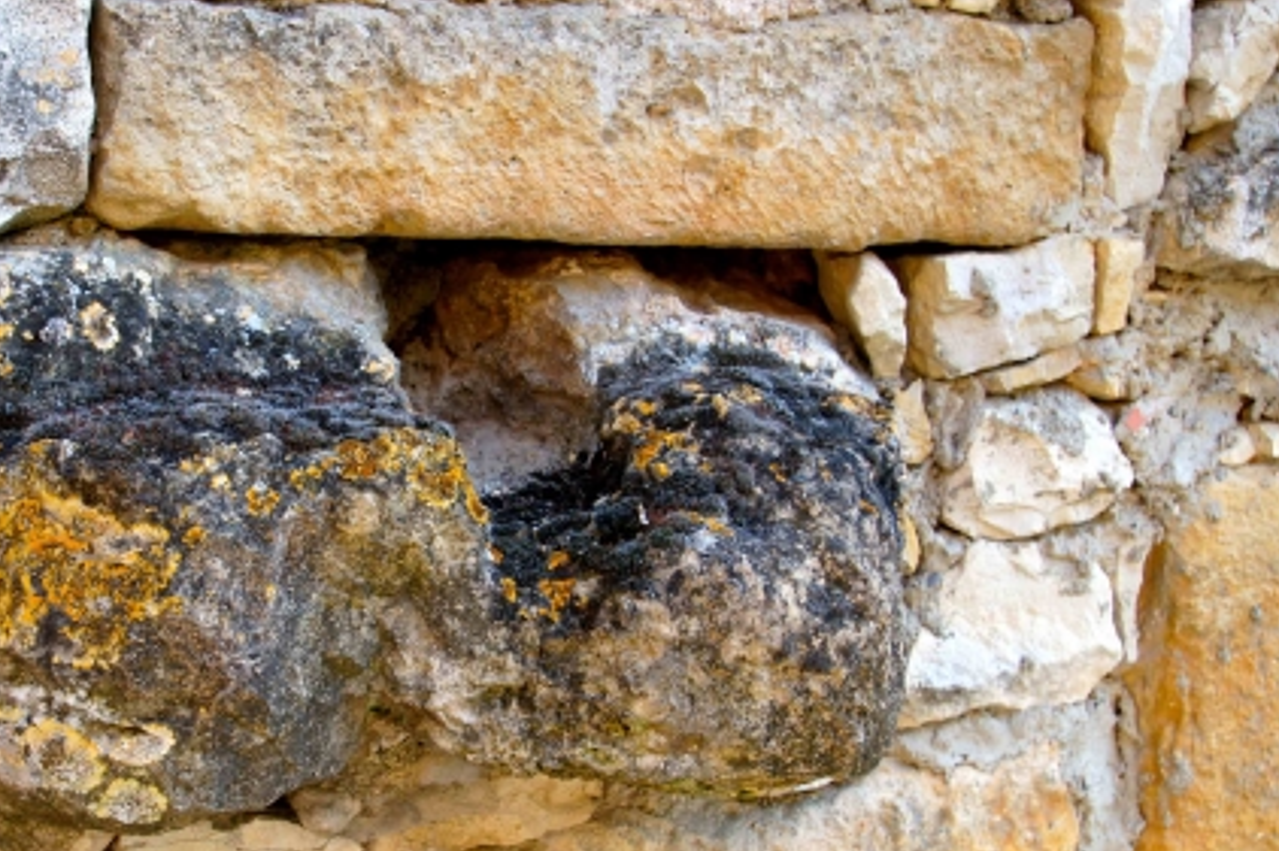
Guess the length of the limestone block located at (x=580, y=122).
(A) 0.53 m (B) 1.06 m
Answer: (A) 0.53 m
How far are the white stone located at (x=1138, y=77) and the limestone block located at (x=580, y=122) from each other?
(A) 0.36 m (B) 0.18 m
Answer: (A) 0.36 m
